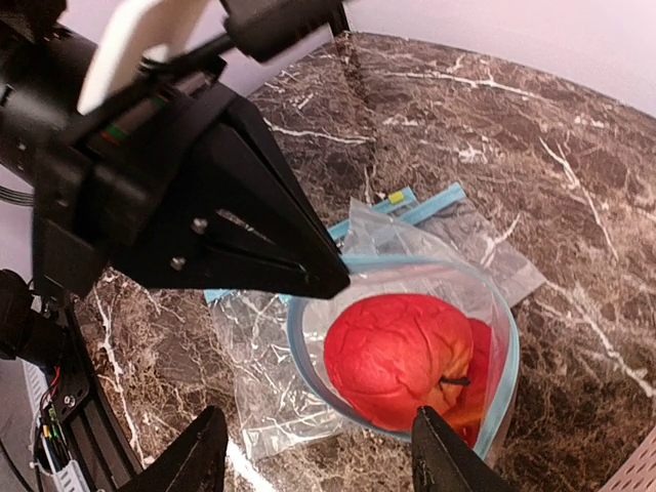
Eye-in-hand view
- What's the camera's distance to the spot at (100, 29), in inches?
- 15.3 in, roughly.
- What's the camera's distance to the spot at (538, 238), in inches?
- 10.8 in, roughly.
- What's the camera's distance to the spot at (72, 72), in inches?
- 3.1 in, roughly.
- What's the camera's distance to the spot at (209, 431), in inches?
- 3.1 in, roughly.
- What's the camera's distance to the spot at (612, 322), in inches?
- 8.4 in, roughly.
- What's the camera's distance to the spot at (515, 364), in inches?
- 5.1 in, roughly.
